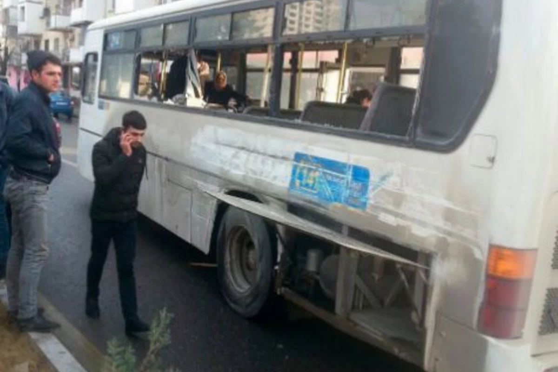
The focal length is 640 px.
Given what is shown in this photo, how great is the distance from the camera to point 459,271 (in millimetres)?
3348

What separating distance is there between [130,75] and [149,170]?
1.41m

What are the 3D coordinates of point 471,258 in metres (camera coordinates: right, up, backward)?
(0.99, -0.37, -3.28)

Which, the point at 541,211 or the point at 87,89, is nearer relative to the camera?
the point at 541,211

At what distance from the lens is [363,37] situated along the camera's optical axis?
163 inches

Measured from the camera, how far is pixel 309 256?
4.70 meters

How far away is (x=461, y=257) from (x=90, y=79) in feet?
25.2

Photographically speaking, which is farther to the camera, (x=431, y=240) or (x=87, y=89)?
(x=87, y=89)

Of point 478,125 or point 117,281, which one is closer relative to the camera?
point 478,125

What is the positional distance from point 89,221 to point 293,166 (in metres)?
4.62

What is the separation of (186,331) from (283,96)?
210 cm

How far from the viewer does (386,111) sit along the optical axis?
4.12 metres

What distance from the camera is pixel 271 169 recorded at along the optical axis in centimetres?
492

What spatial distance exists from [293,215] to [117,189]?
131 cm

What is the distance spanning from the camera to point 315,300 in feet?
15.4

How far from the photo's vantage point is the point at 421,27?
12.0ft

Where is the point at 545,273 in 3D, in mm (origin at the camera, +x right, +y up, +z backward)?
(1358, -447, -3254)

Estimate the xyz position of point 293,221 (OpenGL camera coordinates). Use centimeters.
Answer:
(9, -23, -410)

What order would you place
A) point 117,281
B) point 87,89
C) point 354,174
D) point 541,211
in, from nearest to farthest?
1. point 541,211
2. point 354,174
3. point 117,281
4. point 87,89

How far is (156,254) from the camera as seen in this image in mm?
7285

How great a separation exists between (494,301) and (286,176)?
77.4 inches

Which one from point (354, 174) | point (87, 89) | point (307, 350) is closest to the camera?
point (354, 174)

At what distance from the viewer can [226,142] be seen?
18.4 feet
